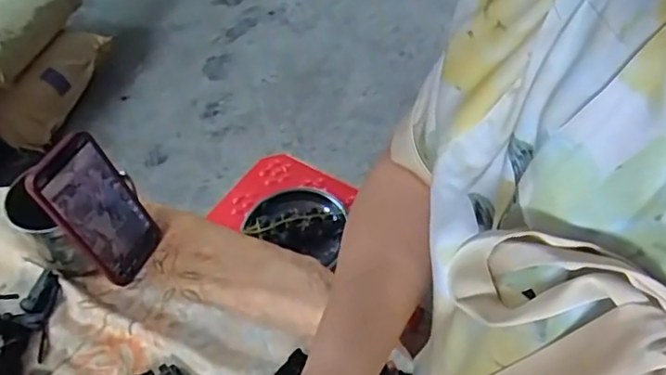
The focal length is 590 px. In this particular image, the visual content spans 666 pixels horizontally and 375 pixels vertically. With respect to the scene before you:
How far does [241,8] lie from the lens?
2.355 metres

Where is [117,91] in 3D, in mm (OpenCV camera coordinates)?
(-759, -338, 2081)

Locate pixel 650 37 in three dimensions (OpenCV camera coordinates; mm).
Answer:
(119, -56, 221)

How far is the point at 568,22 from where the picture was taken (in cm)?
24.5

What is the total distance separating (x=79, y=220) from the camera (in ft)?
1.856

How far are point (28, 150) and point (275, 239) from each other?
1290 millimetres

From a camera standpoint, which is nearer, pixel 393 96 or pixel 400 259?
pixel 400 259

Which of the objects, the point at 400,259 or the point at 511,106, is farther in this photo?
the point at 400,259

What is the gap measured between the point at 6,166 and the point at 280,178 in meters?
1.182

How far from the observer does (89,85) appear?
2.050 meters

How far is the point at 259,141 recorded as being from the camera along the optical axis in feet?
6.244

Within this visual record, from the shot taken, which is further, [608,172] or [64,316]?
[64,316]

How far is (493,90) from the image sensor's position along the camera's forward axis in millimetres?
277

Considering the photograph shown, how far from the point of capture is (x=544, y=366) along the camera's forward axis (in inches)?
10.01

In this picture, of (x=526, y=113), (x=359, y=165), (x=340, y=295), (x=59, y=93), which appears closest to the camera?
(x=526, y=113)

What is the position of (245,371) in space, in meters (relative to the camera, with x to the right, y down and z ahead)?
(-0.082, 0.172, 0.554)

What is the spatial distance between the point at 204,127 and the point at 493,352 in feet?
5.806

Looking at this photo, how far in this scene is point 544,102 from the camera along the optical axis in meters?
0.264

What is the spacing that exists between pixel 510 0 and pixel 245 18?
217.6cm

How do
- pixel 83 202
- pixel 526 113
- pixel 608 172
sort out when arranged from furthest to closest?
1. pixel 83 202
2. pixel 526 113
3. pixel 608 172

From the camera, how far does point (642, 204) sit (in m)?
0.226

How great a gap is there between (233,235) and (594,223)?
48.3cm

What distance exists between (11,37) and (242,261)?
1578mm
